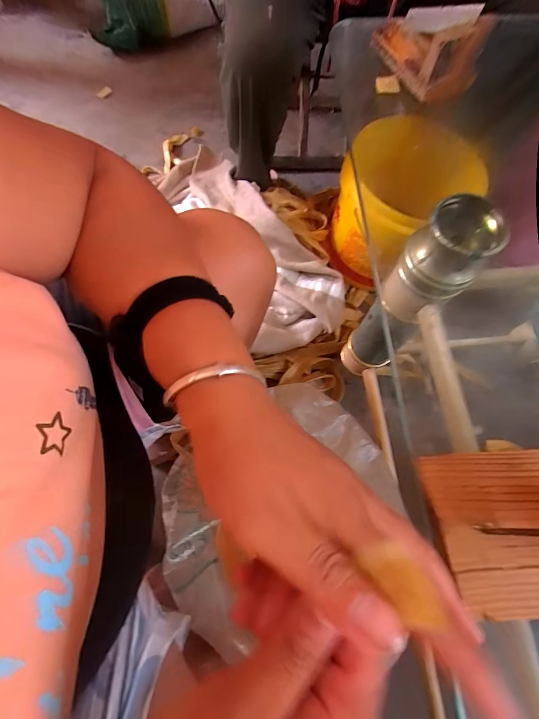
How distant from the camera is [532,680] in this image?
19.9 cm

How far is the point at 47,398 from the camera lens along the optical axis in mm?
183

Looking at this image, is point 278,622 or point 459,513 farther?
point 459,513

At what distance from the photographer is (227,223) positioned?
1.082 feet

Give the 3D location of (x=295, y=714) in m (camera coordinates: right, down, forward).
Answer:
(0.009, 0.127, 0.120)

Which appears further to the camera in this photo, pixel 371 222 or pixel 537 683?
pixel 371 222

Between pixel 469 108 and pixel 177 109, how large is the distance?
83.1cm

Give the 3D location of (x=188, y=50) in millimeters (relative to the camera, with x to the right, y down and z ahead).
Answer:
(-254, -965, 1051)

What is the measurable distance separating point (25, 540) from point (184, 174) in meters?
0.843

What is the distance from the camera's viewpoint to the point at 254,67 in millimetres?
461

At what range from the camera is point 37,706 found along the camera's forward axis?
0.149 m

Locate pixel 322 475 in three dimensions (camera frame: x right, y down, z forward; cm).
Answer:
(2.3, 5.2, 15.0)

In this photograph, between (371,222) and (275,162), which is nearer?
(371,222)

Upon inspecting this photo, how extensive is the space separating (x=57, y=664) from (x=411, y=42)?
0.596 metres

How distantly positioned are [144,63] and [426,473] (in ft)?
4.452

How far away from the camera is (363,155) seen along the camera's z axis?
2.177ft

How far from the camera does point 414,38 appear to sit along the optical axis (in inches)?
14.56

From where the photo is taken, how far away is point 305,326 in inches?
25.85

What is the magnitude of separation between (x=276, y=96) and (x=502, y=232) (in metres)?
0.422

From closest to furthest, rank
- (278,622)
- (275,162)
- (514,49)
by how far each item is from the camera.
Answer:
1. (278,622)
2. (514,49)
3. (275,162)

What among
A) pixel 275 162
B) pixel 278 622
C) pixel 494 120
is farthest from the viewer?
pixel 275 162

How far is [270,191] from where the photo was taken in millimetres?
714

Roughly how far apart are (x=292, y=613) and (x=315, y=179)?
3.253 ft
